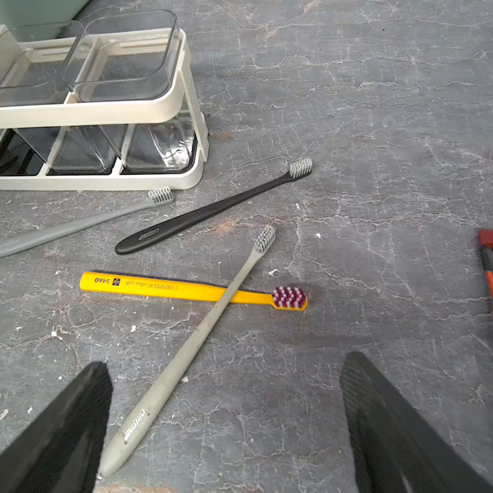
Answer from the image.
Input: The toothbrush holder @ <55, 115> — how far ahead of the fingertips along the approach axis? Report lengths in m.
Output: I'd say 0.169 m.
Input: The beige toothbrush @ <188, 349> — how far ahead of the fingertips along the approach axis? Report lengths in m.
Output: I'd say 0.087 m.
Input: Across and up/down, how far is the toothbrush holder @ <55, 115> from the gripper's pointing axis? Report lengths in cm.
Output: You'd move 12.4 cm left and 4.6 cm up.
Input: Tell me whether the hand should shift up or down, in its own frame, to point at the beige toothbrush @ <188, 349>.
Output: It's down in the gripper's frame.
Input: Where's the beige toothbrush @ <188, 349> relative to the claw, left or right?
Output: The answer is left.
